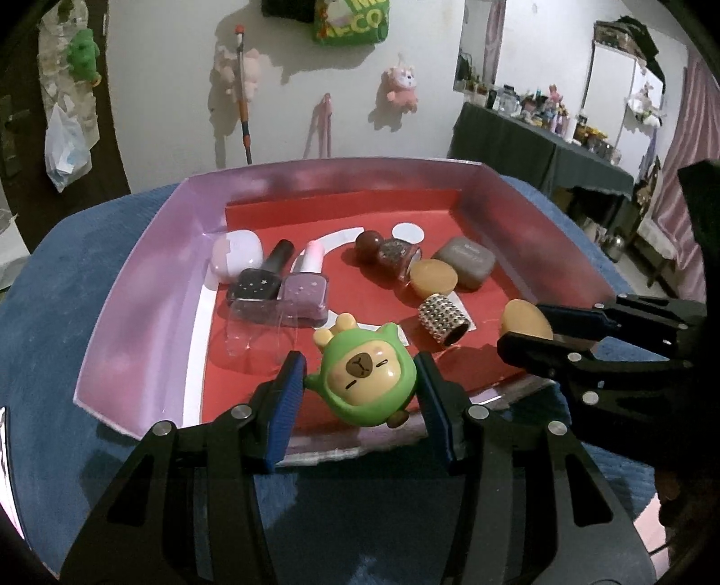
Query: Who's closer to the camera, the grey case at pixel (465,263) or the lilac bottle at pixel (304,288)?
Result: the lilac bottle
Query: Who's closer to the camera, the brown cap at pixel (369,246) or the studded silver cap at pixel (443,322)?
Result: the studded silver cap
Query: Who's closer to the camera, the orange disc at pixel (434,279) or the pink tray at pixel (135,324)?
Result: the pink tray
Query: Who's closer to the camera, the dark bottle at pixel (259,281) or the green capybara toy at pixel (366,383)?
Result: the green capybara toy
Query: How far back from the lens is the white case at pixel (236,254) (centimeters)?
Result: approximately 20.3 cm
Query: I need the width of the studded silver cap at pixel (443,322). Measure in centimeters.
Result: approximately 2.6 cm
